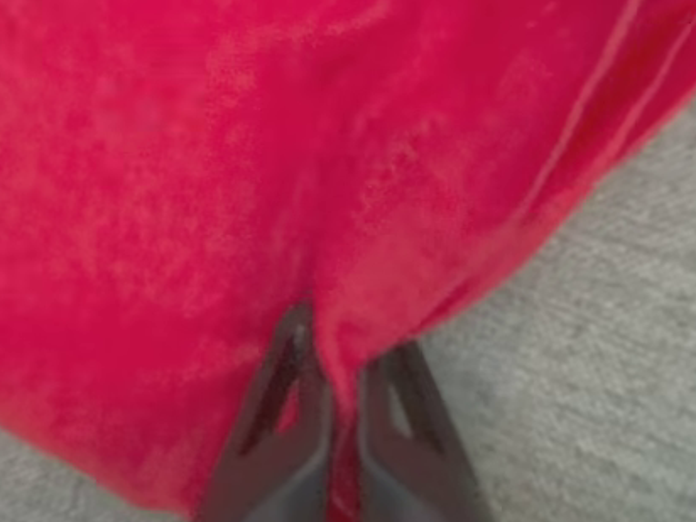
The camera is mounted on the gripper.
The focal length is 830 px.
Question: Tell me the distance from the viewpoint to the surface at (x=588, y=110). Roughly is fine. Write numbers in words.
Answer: Three inches.

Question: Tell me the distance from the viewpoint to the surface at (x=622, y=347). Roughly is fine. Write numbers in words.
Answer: Four inches.

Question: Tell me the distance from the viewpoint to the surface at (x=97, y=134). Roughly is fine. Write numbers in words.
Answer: Four inches.

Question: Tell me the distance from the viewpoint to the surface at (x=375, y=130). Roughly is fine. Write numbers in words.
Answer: Four inches.

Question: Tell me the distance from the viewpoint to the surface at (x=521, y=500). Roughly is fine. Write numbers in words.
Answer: Four inches.

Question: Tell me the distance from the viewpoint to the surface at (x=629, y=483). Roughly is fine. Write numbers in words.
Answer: Four inches.

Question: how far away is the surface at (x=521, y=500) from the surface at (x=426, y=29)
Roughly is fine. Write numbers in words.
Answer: Two inches.

